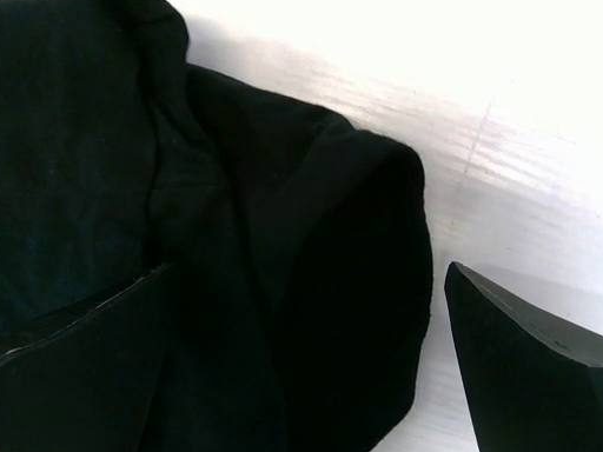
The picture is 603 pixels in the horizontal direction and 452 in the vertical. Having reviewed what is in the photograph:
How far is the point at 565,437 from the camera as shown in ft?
0.240

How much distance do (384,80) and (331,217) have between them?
58mm

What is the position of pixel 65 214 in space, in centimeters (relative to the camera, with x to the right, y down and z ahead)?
(-6.8, -0.3, 13.6)

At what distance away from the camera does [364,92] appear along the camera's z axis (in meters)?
0.150

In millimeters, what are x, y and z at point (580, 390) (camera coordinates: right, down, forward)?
(44, 26, 69)

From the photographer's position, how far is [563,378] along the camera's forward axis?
0.074 m

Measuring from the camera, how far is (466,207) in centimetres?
14.8

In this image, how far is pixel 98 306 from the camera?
0.106m

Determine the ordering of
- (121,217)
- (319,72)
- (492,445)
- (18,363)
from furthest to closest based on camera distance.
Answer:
(319,72), (121,217), (492,445), (18,363)

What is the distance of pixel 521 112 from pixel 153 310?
0.411 feet

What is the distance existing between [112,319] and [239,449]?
0.058 meters

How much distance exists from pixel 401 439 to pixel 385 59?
133mm

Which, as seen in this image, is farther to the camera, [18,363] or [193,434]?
[193,434]

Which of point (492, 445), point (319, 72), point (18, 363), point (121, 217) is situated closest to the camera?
point (18, 363)

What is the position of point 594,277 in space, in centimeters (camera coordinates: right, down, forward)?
(9.5, 1.7, 14.2)

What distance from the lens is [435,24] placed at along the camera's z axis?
143 millimetres

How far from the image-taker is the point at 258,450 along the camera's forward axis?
0.441ft

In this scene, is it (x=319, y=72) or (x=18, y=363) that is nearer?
(x=18, y=363)

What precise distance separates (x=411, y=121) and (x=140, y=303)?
3.86 inches

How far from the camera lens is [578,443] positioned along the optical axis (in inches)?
2.74

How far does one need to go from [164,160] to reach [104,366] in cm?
5.2

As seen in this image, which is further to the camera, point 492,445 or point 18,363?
point 492,445

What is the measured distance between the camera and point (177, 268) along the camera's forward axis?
128mm
